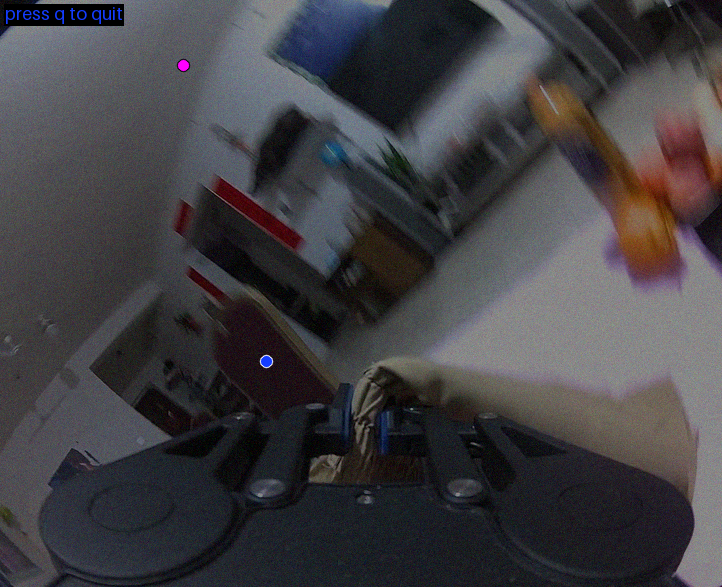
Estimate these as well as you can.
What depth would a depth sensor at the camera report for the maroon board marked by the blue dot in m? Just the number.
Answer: 0.81
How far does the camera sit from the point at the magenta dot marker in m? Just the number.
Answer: 1.94
